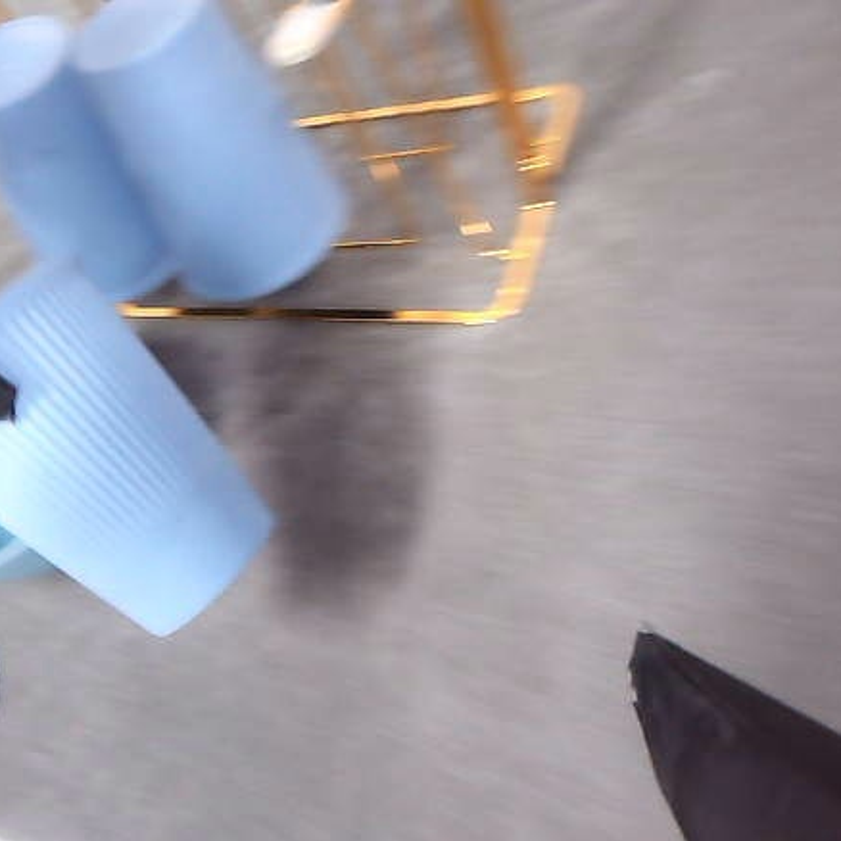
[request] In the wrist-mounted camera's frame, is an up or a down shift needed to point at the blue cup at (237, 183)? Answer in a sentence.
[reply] Pointing the TCP at the blue cup at (237, 183) means moving it in the image up.
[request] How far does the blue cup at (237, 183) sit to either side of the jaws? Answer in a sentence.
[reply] The sideways correction needed to align the end effector with the blue cup at (237, 183) is 3.1 cm left.
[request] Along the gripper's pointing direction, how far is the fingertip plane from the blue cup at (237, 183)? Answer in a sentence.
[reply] Looking down the gripper's axis, the fingertips are behind the blue cup at (237, 183) by 25.4 cm.
